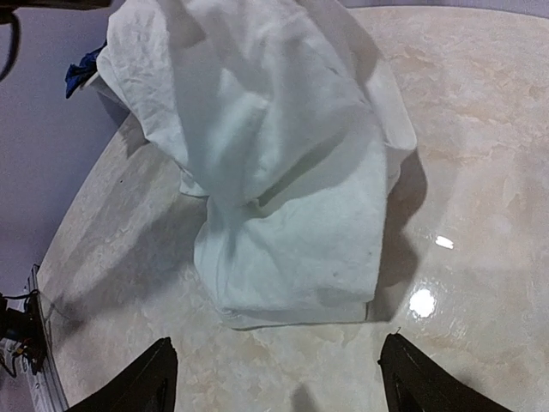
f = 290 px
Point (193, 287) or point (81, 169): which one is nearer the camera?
Point (193, 287)
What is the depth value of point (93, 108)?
About 58.7 centimeters
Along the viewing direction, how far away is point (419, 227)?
About 18.1 centimeters
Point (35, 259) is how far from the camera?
About 56.0 centimeters
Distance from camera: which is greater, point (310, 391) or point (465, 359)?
Point (310, 391)
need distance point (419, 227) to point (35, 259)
About 81.1 centimeters
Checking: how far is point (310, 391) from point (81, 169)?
About 69.3 centimeters
